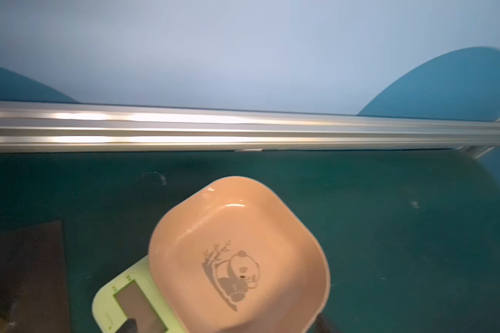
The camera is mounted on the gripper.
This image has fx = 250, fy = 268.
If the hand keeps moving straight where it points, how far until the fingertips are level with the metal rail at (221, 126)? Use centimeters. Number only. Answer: 21.2
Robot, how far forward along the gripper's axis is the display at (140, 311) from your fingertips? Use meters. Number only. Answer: 0.085
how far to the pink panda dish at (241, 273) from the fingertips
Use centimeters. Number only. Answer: 14.5
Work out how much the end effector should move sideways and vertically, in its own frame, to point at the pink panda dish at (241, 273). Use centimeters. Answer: 1.4 right, then 9.4 down
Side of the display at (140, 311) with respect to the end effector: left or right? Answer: left
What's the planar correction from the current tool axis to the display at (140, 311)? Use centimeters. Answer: 7.6 left, then 11.1 down
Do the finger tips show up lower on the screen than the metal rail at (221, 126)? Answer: yes
